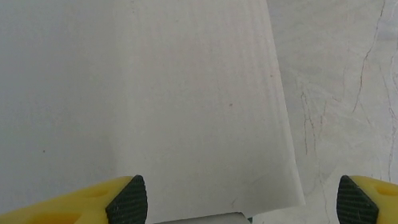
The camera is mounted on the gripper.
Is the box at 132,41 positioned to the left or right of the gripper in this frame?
Left.
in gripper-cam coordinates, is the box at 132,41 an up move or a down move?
Up.
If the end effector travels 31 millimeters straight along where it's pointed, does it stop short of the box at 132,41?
Yes.
